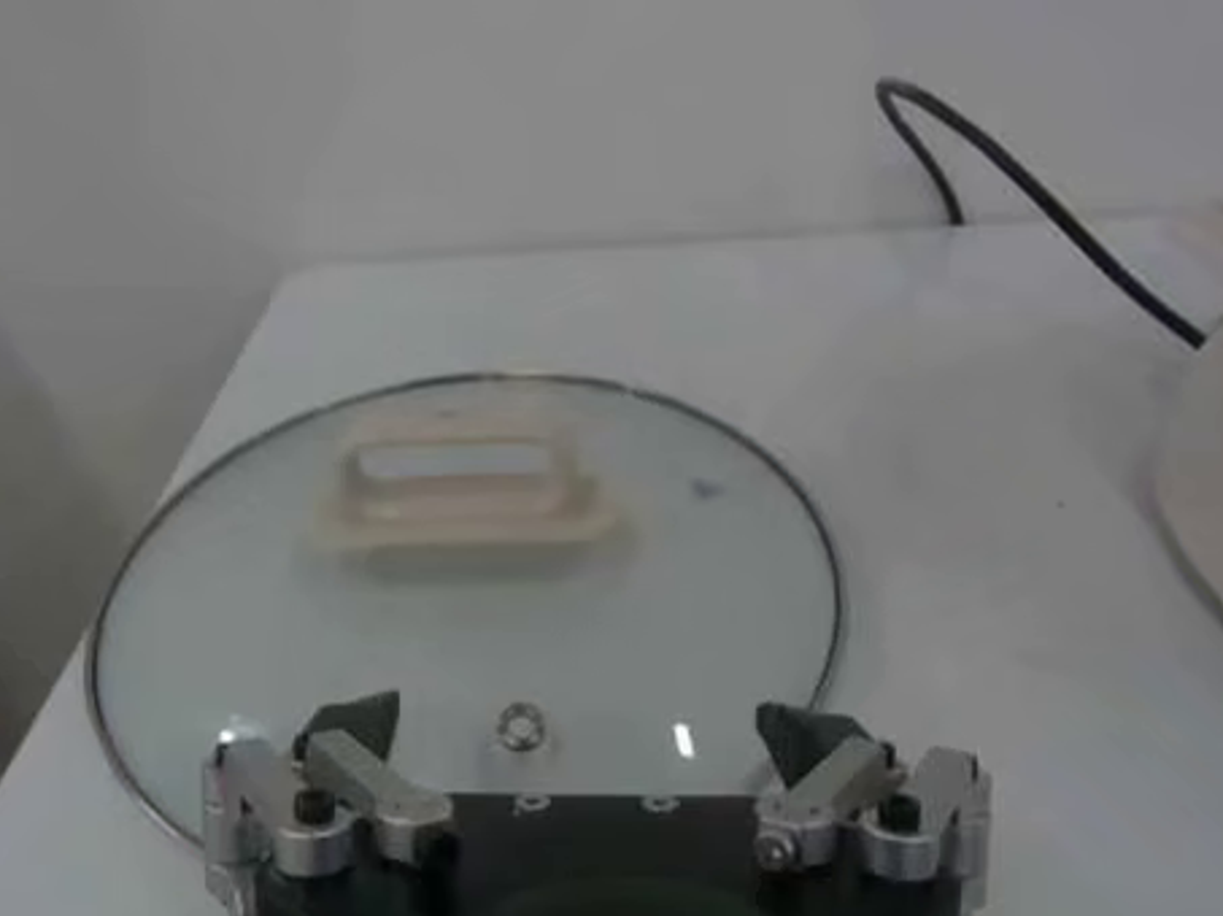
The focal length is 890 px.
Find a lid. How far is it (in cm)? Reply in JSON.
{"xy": [525, 549], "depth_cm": 34.6}
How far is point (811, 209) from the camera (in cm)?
58.1
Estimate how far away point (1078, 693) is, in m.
0.28
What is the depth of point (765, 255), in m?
0.57
